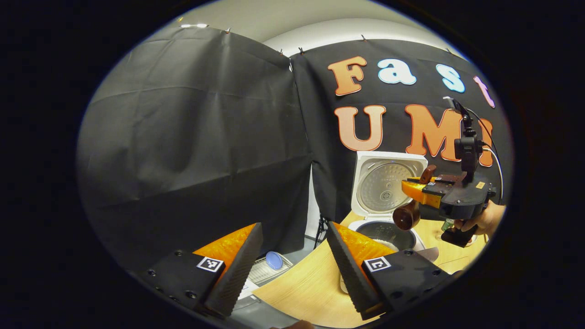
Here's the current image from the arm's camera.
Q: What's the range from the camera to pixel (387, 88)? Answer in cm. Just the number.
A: 60
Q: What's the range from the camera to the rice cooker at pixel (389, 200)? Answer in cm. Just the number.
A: 41
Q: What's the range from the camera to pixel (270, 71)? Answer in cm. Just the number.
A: 82
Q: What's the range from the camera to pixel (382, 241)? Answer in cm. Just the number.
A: 42
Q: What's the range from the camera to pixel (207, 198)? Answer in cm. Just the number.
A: 48
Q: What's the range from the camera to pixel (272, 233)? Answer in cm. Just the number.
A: 92
